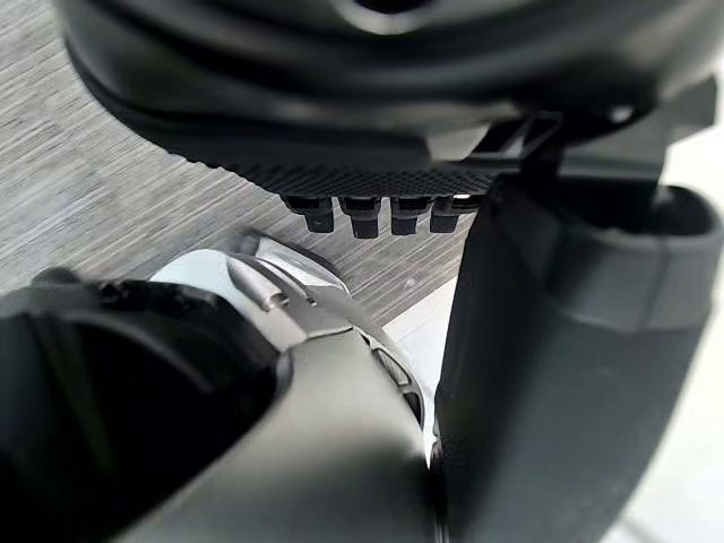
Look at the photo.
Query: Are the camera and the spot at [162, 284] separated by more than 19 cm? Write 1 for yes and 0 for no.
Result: 0
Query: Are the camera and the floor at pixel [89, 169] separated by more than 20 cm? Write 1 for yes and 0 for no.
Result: 1
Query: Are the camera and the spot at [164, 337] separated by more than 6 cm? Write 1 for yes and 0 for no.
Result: 1
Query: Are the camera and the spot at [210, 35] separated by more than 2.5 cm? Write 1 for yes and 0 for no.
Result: 1
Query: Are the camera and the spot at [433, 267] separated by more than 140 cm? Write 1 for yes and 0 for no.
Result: 0
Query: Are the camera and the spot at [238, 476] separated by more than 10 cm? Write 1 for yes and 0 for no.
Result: 0
